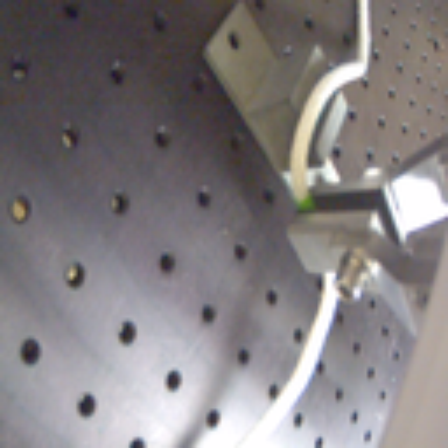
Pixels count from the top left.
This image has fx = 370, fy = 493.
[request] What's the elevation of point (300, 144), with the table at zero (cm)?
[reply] 2.8 centimetres.
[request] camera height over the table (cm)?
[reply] 12.2 centimetres.
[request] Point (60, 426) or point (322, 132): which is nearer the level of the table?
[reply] Point (60, 426).
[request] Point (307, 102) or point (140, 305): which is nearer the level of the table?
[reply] Point (140, 305).
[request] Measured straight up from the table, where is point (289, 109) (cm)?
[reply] 2.5 centimetres.
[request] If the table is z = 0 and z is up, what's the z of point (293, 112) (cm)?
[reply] 2.6 centimetres.
